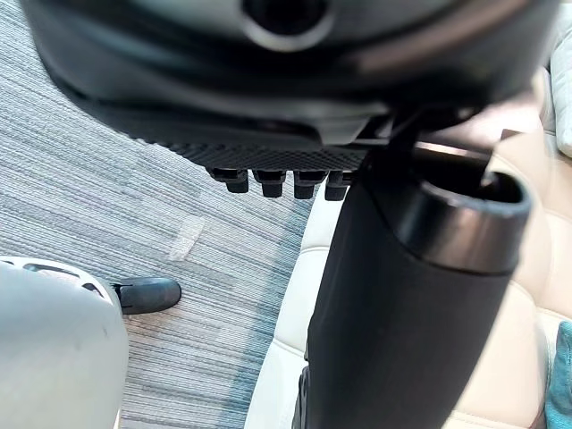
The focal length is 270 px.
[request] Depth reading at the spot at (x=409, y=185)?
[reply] 4.8 cm
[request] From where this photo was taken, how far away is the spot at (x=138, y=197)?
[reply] 57.1 cm
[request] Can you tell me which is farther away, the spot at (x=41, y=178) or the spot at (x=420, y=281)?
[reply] The spot at (x=41, y=178)
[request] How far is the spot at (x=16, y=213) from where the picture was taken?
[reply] 48.2 cm
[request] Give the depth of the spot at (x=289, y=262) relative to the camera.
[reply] 69.1 cm
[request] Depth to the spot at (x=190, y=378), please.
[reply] 56.4 cm
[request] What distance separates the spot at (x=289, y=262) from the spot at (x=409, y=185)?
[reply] 65.1 cm
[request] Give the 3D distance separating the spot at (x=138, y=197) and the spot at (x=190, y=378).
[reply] 40.2 cm
